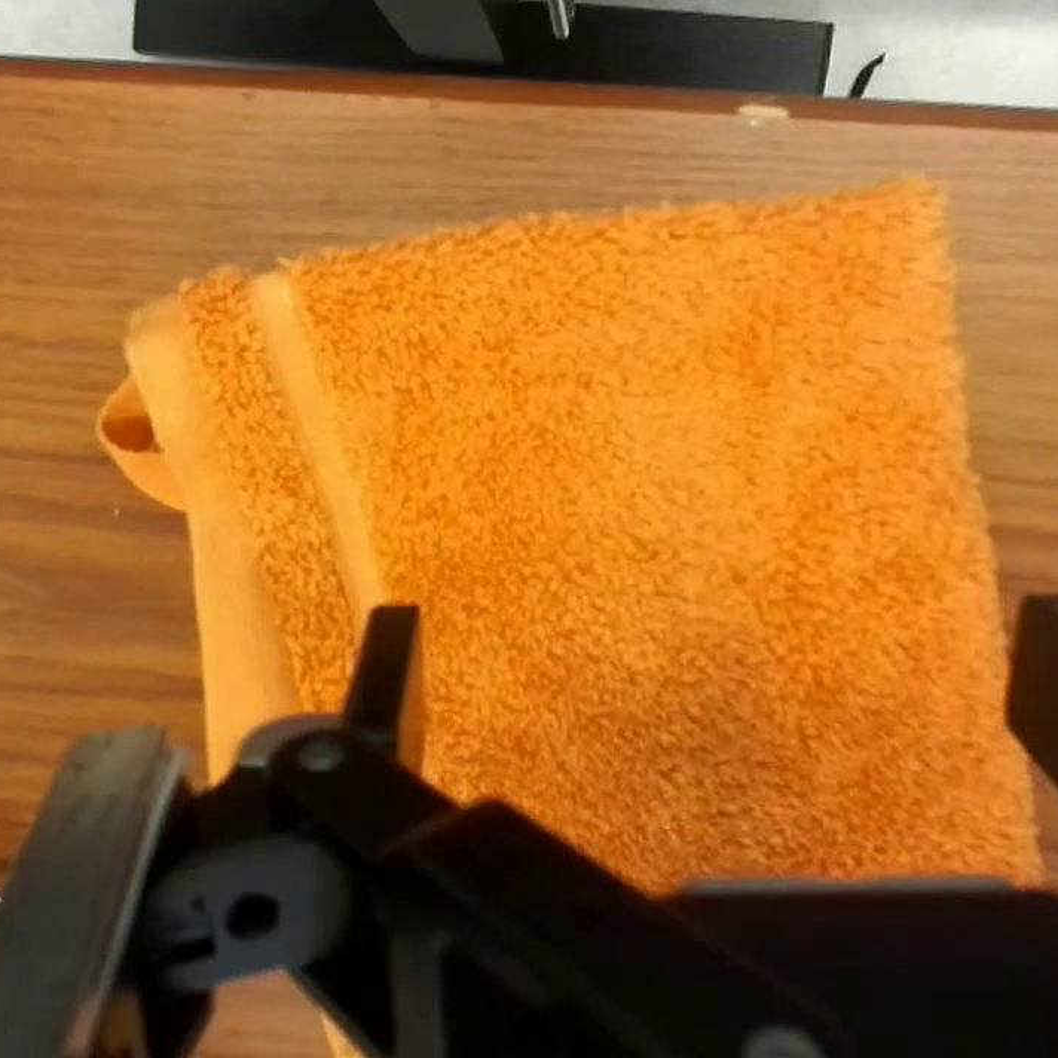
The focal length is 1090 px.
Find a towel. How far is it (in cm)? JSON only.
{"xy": [583, 428], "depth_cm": 25.5}
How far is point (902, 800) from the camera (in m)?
0.25
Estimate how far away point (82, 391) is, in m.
0.28
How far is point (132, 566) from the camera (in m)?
0.29
